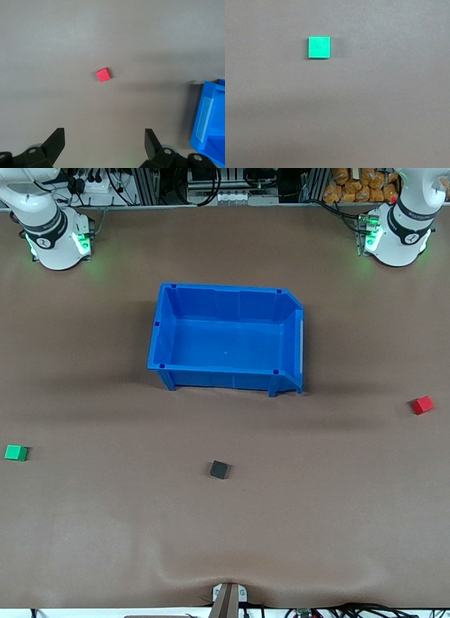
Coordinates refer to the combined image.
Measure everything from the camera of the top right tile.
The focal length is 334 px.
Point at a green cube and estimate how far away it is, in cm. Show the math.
Location: (320, 46)
Endpoints: (307, 48), (331, 48)
Span in the image = 331 - 307 = 24 px
Actual span ~ 3.9 cm
Depth = focal length * actual span / span in the image = 334 * 3.9 / 24 = 54.3 cm
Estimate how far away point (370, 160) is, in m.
0.619
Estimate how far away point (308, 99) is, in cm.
60.2
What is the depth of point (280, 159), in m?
0.624
